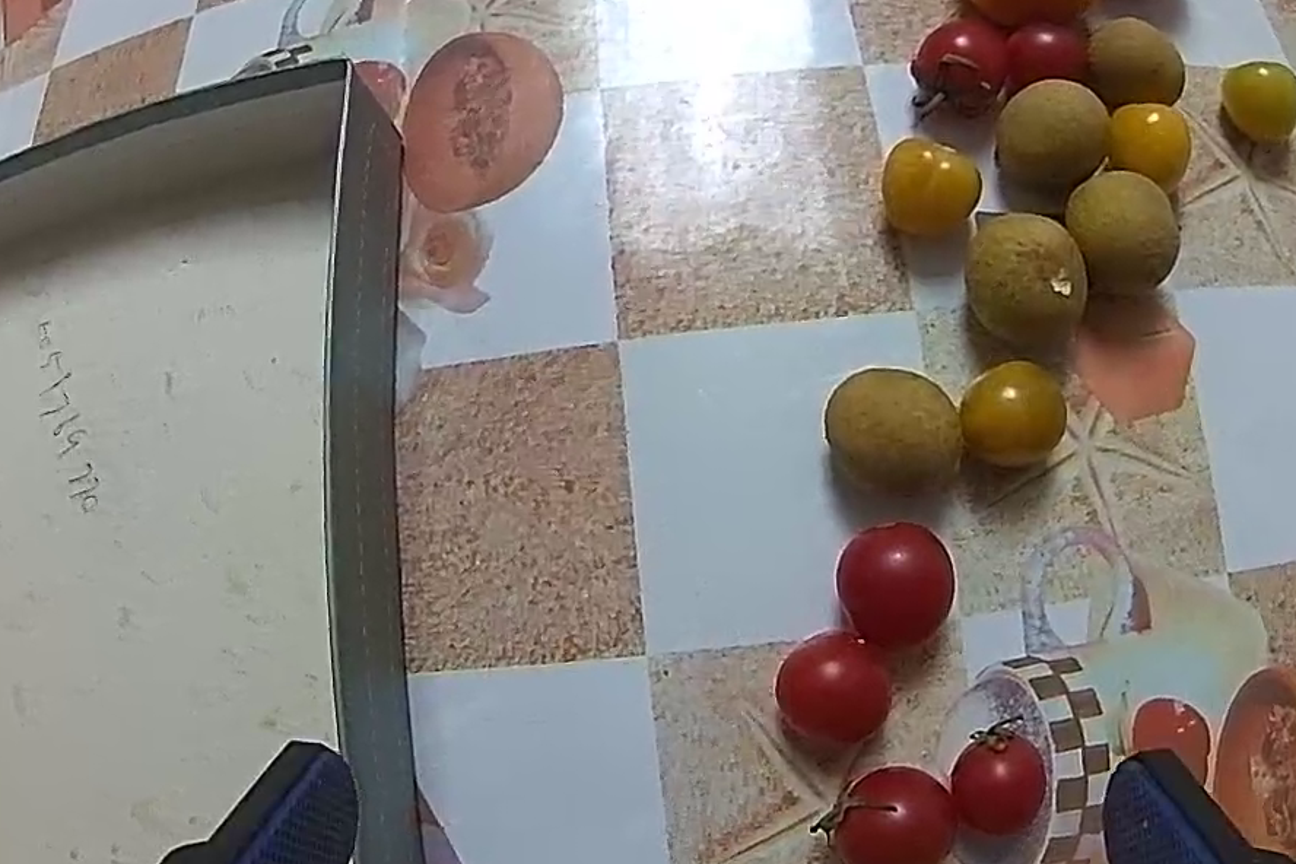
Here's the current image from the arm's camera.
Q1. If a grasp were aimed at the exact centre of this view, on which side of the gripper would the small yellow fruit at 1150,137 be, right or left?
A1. right

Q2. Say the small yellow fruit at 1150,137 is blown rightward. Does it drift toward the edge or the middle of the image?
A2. the edge

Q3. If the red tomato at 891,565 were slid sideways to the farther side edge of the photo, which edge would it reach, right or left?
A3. left

